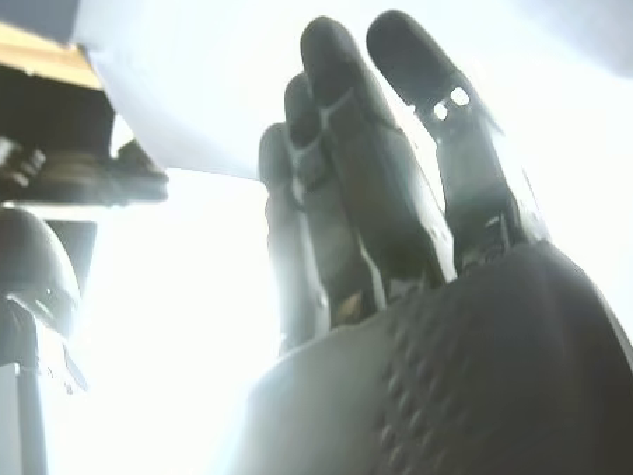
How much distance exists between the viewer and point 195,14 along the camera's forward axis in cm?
19.0

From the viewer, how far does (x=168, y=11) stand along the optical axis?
17.9cm

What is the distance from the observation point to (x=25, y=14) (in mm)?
173

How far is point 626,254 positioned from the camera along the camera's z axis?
0.26 meters

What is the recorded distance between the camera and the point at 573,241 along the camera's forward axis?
275 mm

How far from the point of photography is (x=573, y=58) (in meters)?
0.29

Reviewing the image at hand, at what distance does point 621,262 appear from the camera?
260 mm

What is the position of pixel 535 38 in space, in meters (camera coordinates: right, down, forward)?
(0.145, -0.131, 0.303)

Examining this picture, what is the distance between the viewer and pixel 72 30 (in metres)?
0.15

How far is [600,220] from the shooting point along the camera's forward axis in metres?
0.27
